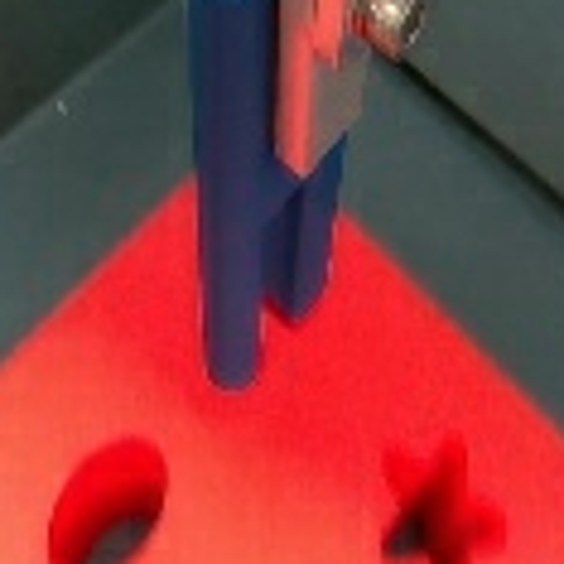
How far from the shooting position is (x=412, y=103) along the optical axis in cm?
35.3

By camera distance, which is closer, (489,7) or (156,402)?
(156,402)

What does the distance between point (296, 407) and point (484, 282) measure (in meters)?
0.121

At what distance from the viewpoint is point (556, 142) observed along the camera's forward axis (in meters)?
0.326

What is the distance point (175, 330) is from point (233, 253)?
79mm

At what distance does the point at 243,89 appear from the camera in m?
0.132

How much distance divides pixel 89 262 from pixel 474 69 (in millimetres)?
181

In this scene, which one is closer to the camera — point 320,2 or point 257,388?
point 320,2

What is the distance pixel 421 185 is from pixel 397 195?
0.49 inches

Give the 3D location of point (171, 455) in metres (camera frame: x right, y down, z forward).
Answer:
(-0.032, 0.038, 0.218)

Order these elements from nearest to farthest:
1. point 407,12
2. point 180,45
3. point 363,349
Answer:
point 407,12 < point 363,349 < point 180,45

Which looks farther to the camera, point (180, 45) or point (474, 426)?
point (180, 45)

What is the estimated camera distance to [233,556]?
0.208 metres

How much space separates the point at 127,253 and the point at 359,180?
4.83 inches

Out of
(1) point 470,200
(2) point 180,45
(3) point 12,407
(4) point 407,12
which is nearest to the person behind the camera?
(4) point 407,12

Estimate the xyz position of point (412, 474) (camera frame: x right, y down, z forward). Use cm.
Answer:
(3.9, 4.3, 23.0)

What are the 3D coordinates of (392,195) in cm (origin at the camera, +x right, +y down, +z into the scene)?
(4.8, -2.8, 32.9)

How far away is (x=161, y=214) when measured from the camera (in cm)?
25.3

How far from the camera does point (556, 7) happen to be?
0.321 metres

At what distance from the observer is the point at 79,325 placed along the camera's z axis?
232mm

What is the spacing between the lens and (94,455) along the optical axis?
0.217m

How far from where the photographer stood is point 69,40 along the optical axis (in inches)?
12.97

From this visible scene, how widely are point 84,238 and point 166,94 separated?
0.069 metres
